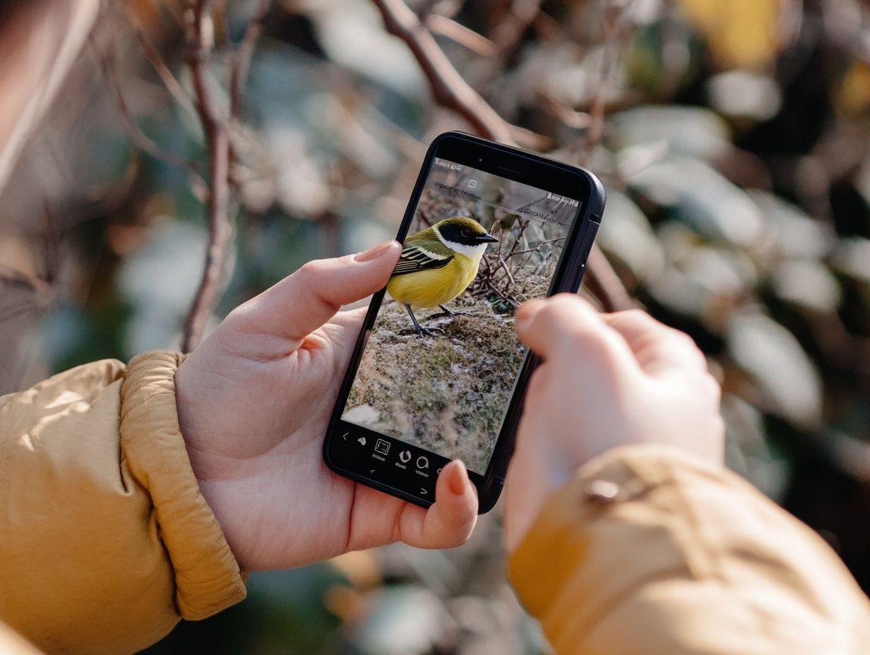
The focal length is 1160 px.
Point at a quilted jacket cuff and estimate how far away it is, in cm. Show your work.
Pixel: (175, 489)
Opposite edges: (135, 358), (211, 614)
Span in the image = √((211 − 135)² + (614 − 358)²) = 267 px
Physical span ≈ 9.7 cm
Distance from the camera = focal length × physical span / span in the image = 1160 × 9.7 / 267 = 42.1 cm
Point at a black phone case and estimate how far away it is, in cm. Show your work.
Pixel: (558, 285)
Opposite edges: (398, 497), (558, 163)
Span in the image = √((558 − 398)² + (497 − 163)²) = 370 px
Physical span ≈ 14.2 cm
Distance from the camera = focal length × physical span / span in the image = 1160 × 14.2 / 370 = 44.5 cm
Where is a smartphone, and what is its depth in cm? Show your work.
Pixel: (460, 317)
Opposite edges: (386, 493), (529, 153)
Span in the image = √((529 − 386)² + (493 − 153)²) = 369 px
Physical span ≈ 14.5 cm
Distance from the camera = focal length × physical span / span in the image = 1160 × 14.5 / 369 = 45.6 cm
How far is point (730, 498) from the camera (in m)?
0.32
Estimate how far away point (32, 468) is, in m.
0.41
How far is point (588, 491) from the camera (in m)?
0.32
